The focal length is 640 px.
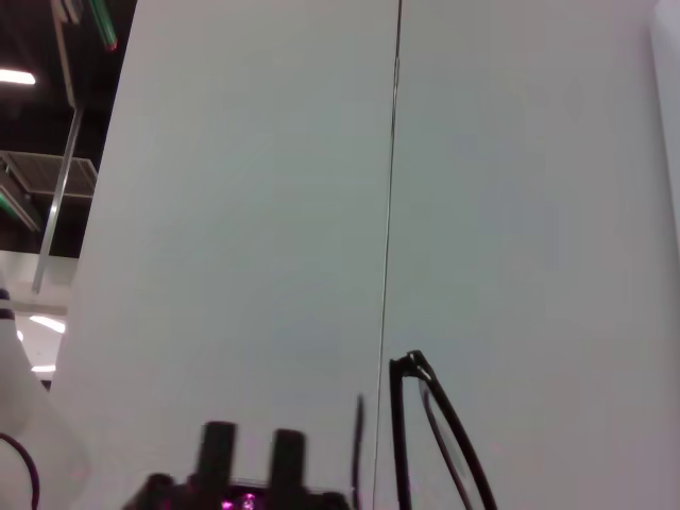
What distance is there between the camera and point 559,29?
1.015m

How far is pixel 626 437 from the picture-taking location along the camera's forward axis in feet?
2.557

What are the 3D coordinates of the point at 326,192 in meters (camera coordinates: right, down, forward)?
(-0.028, -0.088, 0.866)

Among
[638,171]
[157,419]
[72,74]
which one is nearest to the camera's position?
[157,419]

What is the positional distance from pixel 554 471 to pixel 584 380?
0.118 m

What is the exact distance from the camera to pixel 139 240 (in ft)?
2.683

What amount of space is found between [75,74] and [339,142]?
2.777 m

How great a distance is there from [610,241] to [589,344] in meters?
0.152

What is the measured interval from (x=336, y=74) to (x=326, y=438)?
514 millimetres

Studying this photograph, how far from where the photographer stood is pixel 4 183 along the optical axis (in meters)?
3.620

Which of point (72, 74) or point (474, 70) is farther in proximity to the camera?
point (72, 74)

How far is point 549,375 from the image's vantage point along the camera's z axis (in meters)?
0.798

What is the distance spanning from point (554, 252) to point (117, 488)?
1.987 ft

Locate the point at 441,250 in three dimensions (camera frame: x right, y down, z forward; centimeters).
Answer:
(12.4, -1.0, 84.8)

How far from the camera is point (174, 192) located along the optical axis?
846mm

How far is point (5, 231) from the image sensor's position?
12.511 ft

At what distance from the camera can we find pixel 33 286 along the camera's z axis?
323.1cm

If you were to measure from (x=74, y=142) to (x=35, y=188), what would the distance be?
52.0cm

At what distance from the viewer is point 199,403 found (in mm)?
749

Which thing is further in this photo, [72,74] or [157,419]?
[72,74]

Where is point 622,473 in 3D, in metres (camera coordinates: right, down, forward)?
(0.323, 0.254, 0.764)

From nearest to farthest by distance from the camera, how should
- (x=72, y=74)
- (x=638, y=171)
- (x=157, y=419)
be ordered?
(x=157, y=419), (x=638, y=171), (x=72, y=74)

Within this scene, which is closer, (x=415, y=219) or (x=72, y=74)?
(x=415, y=219)
